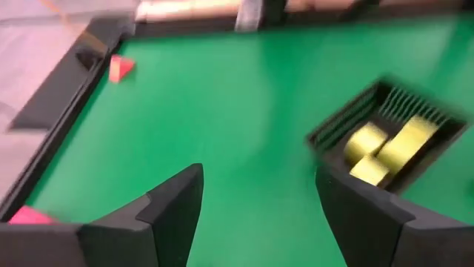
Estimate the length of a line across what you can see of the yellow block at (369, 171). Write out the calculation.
True size ≈ 2.8 cm
Edge pixels: (358, 163), (381, 180)
Size in the image = √((381 - 358)² + (180 - 163)²) = 29 px
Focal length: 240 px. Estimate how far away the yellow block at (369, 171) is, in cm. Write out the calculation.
Depth = focal length · true size / size in the image = 240 · 2.8 / 29 = 23.2 cm
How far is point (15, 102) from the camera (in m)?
1.907
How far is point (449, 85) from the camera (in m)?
0.352
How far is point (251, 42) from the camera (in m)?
0.484
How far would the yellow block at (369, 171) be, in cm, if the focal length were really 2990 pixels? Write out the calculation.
Depth = focal length · true size / size in the image = 2990 · 2.8 / 29 = 288.7 cm
